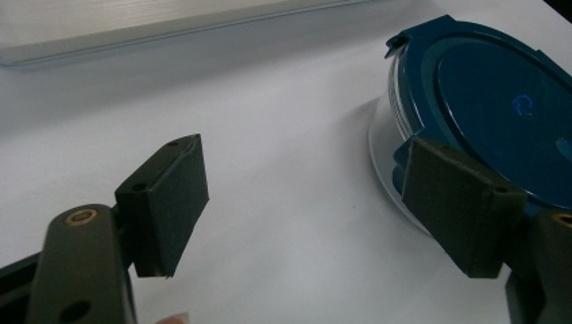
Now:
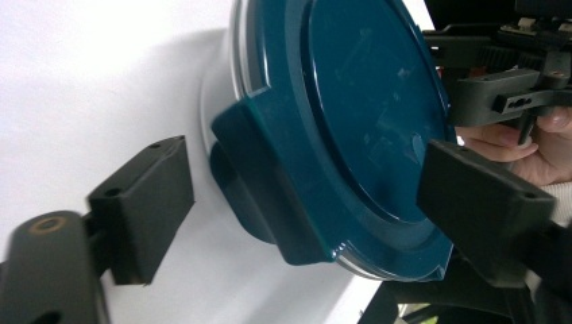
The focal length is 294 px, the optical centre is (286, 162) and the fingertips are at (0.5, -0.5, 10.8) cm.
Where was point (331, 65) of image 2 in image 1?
[463, 102]
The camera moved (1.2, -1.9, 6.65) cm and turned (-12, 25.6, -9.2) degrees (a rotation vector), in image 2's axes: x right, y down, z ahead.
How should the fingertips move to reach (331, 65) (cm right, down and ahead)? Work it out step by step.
Same point in image 1: (463, 102)
Lens distortion: small
Without the rotation = (463, 102) rotated by (12, -25.6, 9.2) degrees = (330, 65)
Parallax in x = 330 - 331 = -1 px, too small to triangulate
Depth ≈ 9.9 cm
Right of the camera = (x - centre x) * depth / focal length = (331 - 286) * 9.9 / 294 = 1.5 cm
Down from the camera = (y - centre y) * depth / focal length = (65 - 162) * 9.9 / 294 = -3.3 cm
Offset = (right, down, depth) - fingertips = (1.5, -3.3, 9.9) - (0.5, -0.5, 10.8) = (1.0, -2.8, -0.9) cm
Between the fingers? no
